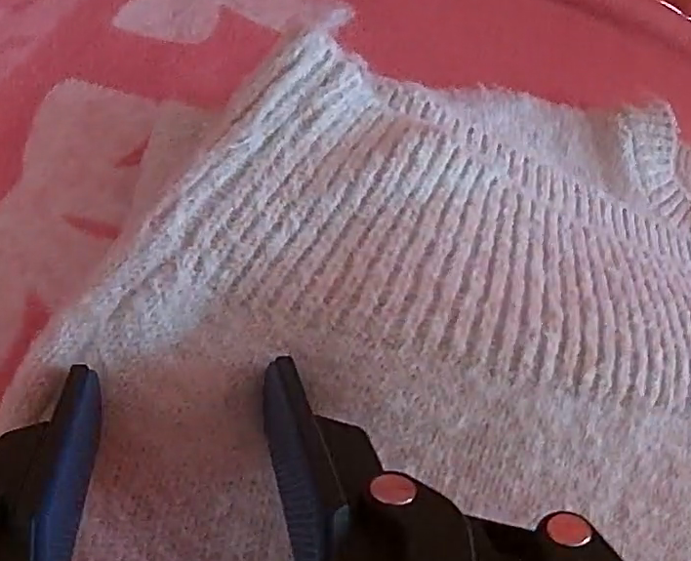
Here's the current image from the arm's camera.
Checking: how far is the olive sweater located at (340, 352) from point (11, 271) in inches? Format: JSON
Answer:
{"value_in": null}
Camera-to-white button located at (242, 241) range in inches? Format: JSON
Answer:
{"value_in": null}
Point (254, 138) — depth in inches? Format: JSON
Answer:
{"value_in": 5.6}
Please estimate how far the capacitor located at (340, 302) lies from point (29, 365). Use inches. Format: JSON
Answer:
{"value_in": null}
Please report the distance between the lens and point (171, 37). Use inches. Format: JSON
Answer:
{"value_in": 7.7}
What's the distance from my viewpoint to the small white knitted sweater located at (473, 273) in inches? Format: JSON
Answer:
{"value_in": 5.8}
